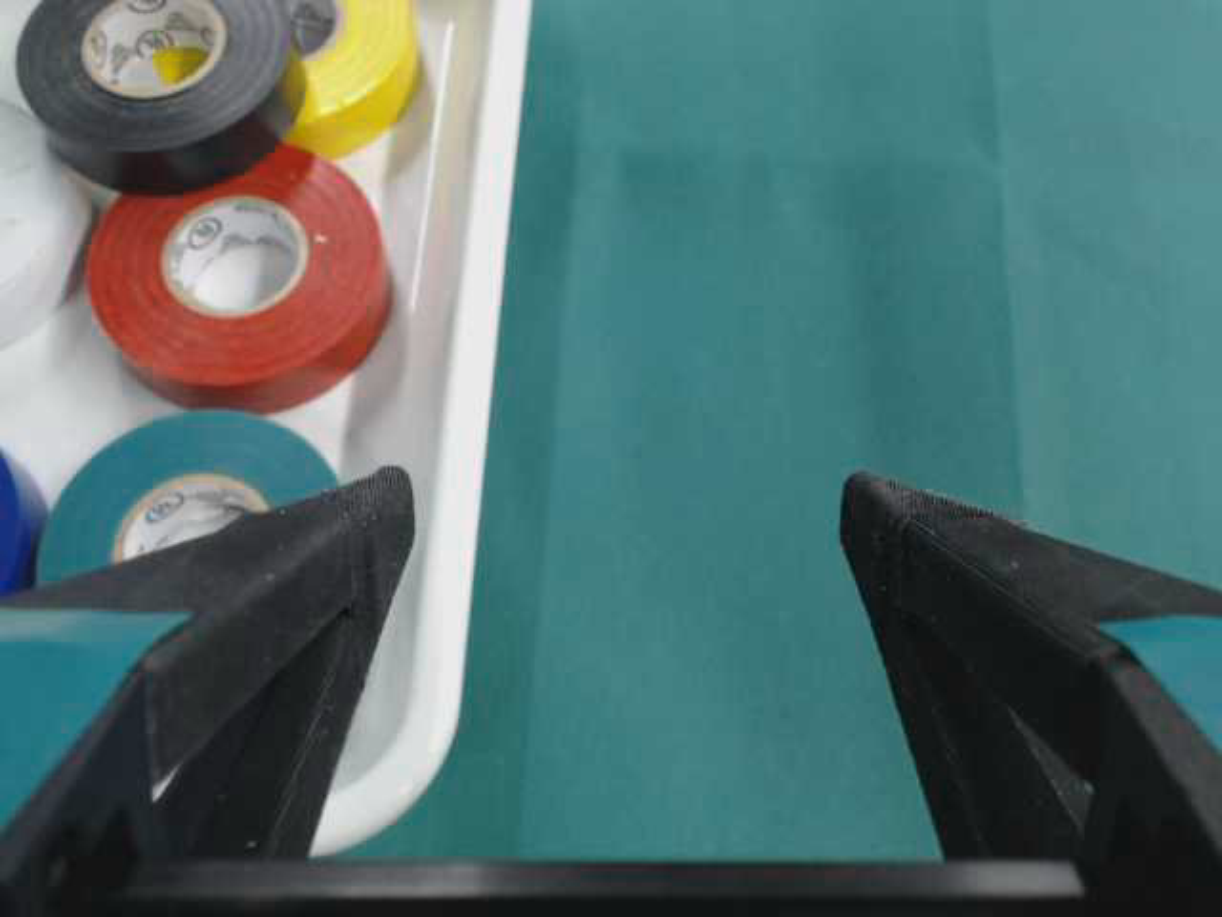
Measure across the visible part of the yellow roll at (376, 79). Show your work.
Actual span ≈ 3.1 cm
Edges: (306, 79), (415, 79)
Span in the image = 415 - 306 = 109 px
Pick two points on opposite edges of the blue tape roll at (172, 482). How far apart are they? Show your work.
Actual span ≈ 6.0 cm
Edges: (50, 519), (301, 439)
Span in the image = sqrt((301 - 50)^2 + (519 - 439)^2) = 263 px
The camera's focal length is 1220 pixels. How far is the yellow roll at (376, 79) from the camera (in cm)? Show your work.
Depth = focal length * actual span / span in the image = 1220 * 3.1 / 109 = 34.7 cm
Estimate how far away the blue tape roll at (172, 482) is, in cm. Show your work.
Depth = focal length * actual span / span in the image = 1220 * 6.0 / 263 = 27.8 cm
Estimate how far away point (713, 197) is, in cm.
34.6
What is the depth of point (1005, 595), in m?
0.12
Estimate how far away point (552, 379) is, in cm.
32.1
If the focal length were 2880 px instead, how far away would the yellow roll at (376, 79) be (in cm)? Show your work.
Depth = focal length * actual span / span in the image = 2880 * 3.1 / 109 = 81.9 cm
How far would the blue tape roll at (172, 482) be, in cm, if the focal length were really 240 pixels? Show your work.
Depth = focal length * actual span / span in the image = 240 * 6.0 / 263 = 5.5 cm
